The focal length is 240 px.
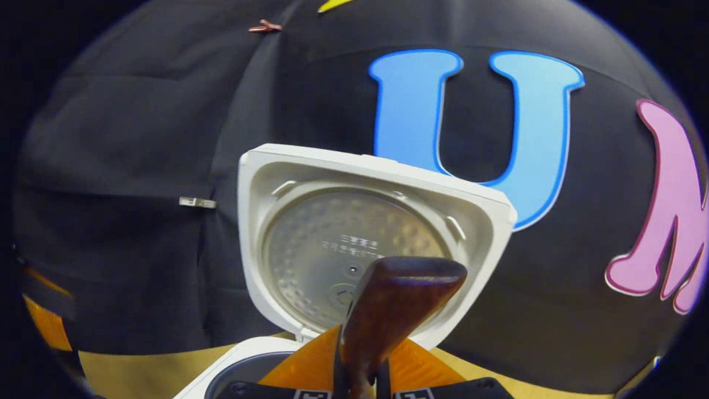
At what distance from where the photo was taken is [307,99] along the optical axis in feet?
1.78

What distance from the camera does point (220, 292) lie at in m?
0.74

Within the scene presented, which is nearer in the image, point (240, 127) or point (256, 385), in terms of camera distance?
point (256, 385)

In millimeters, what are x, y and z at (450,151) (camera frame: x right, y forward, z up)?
(142, 327, 84)

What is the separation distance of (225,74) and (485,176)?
848 mm

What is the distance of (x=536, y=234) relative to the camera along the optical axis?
0.25m

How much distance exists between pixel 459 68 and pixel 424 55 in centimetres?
7.0

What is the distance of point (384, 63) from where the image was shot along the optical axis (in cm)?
37.7

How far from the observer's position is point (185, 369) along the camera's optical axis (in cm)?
19.3

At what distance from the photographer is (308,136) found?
545mm

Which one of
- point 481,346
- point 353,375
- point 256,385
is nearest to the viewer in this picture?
point 256,385

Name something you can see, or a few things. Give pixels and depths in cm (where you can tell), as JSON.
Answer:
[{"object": "lid", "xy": [322, 239]}, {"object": "spoon", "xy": [389, 313], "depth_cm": 6.6}]

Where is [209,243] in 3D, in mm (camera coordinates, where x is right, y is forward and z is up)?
(-527, 727, -165)

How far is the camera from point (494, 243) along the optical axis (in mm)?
166

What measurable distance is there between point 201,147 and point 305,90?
417 mm

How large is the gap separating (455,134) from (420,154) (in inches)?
2.73

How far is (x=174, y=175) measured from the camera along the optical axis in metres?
0.62

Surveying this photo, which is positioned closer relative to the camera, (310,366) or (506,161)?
(310,366)
